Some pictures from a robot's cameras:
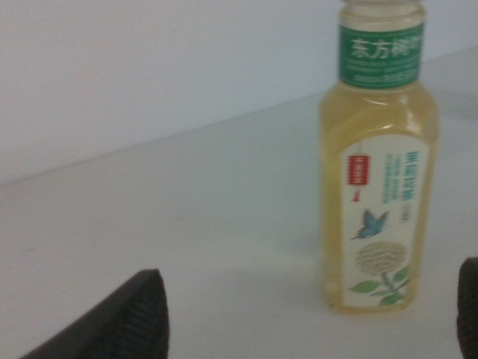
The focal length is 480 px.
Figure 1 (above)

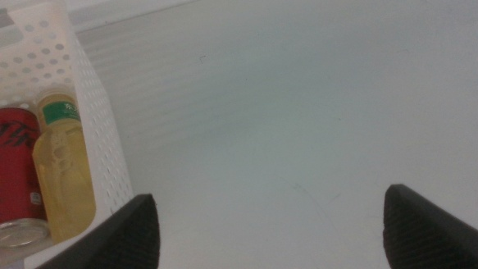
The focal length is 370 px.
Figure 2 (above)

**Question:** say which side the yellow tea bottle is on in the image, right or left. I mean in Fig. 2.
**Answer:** Left.

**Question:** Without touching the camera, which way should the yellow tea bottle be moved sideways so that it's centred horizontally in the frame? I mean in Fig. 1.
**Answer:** Left.

